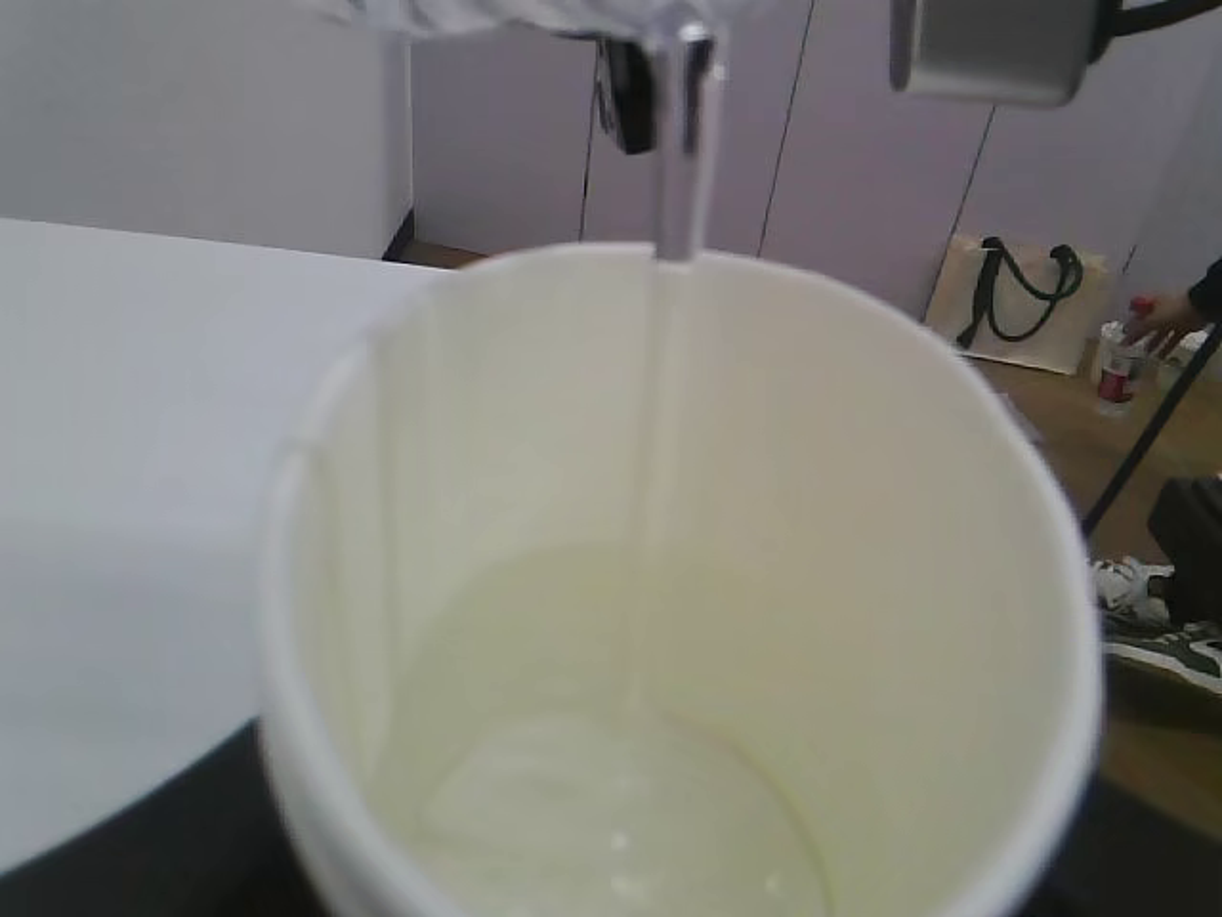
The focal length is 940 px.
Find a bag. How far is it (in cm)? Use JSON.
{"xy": [1020, 304], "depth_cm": 215.9}
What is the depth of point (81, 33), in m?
0.755
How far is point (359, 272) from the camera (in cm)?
47.8
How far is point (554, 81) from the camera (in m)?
2.021
